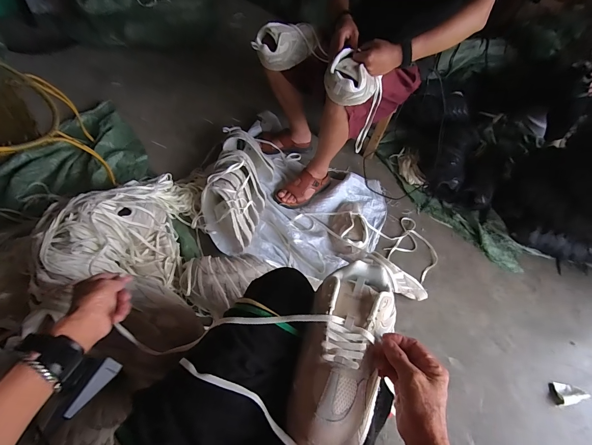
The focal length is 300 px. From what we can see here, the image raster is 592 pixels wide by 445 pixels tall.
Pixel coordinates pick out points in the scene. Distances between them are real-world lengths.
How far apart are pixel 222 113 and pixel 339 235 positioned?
103.1cm

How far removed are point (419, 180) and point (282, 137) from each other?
2.309 feet

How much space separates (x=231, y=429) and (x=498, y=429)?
105.7 centimetres

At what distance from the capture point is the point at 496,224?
139.4 cm

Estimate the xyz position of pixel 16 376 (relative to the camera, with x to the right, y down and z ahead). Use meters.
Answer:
(-0.279, 0.154, 0.299)

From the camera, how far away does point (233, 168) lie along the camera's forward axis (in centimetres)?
115.2

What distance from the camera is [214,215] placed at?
1.16m

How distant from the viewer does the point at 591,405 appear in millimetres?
1039

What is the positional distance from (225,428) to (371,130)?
137.2 cm

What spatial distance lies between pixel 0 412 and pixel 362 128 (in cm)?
107.9

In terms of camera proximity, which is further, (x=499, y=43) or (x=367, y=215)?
(x=499, y=43)

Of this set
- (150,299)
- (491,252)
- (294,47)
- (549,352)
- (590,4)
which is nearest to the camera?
(150,299)

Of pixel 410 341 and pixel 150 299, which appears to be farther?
pixel 150 299

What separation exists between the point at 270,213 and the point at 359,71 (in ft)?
2.02

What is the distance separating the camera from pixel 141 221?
3.013ft

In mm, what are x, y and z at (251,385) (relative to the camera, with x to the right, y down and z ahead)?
(-58, 213, 392)

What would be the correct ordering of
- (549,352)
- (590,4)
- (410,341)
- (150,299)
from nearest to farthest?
(410,341) < (150,299) < (549,352) < (590,4)

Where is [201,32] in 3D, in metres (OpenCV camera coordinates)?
(-0.620, -1.246, 1.967)

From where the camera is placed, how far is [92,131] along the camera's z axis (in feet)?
5.26

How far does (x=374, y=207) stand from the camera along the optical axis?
1.36 m

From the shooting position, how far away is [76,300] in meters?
0.40

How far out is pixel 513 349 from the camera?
3.642 feet

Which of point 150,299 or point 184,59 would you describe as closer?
point 150,299
